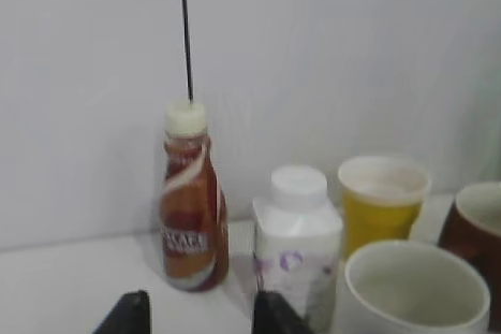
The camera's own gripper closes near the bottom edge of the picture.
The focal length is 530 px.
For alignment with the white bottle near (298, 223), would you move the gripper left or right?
Right.
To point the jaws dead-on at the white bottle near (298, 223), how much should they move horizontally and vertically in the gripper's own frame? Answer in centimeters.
The sideways and vertical offset from the gripper's axis to the white bottle near (298, 223) is 7.2 centimeters right and 7.9 centimeters down.
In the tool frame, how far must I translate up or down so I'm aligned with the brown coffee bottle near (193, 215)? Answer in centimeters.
It's 9.5 centimeters down.
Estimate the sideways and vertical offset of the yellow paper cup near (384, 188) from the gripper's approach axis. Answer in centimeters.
The gripper should go 16.2 centimeters right and 8.8 centimeters down.
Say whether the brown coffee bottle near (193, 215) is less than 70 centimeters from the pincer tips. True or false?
True.
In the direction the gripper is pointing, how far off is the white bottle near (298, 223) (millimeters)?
The white bottle near (298, 223): 227 millimeters.
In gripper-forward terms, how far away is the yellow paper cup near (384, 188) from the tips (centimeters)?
Close to 31.9 centimeters.
